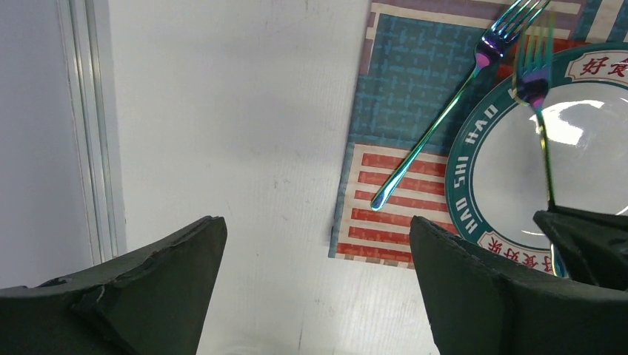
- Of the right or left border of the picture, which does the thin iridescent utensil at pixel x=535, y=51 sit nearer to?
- right
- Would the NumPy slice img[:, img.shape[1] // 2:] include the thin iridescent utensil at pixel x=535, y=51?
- yes
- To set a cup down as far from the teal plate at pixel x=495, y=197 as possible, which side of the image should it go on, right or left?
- left
